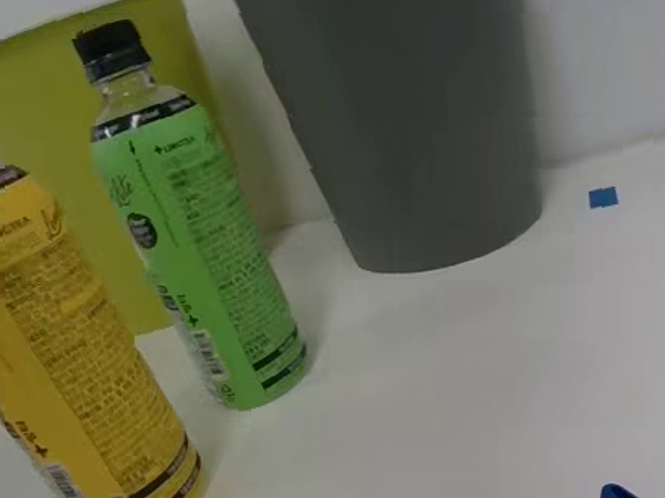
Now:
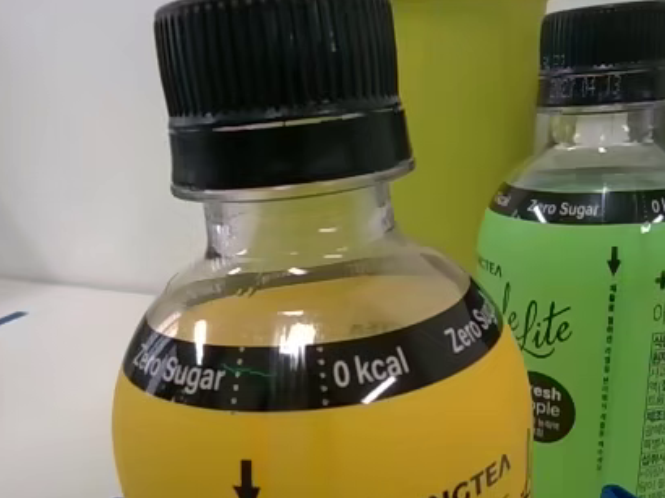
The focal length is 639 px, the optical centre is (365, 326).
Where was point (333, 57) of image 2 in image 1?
moved
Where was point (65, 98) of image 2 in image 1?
out of view
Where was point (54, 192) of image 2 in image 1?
out of view
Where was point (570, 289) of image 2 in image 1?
[121, 166]
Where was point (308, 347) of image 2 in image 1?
out of view
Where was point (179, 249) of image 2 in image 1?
hidden
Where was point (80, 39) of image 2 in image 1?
out of view
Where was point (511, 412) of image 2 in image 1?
[25, 203]
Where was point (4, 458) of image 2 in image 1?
out of view
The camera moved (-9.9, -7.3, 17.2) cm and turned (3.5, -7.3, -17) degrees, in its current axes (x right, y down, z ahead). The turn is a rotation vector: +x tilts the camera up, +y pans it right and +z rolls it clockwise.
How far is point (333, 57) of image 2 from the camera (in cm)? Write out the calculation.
Match in image 1: it moved, so can't triangulate
Depth ~ 7.2 cm
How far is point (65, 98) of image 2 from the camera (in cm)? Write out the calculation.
Match in image 1: out of view, so can't triangulate
Depth ~ 62.5 cm
